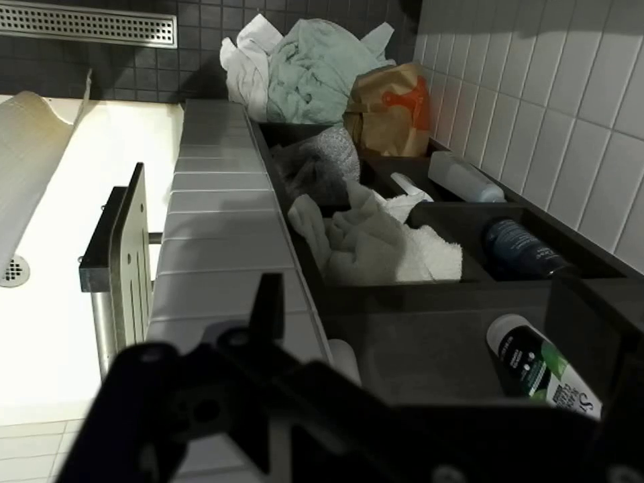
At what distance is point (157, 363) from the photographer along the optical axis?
0.104 meters

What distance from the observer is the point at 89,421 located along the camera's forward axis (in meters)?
0.088

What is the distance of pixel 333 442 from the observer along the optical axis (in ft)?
0.267

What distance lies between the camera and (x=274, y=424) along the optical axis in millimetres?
97

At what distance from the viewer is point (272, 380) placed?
9.4 centimetres

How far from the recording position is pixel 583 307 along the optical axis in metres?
0.140

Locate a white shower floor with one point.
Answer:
(47, 336)

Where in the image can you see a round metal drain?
[15,272]
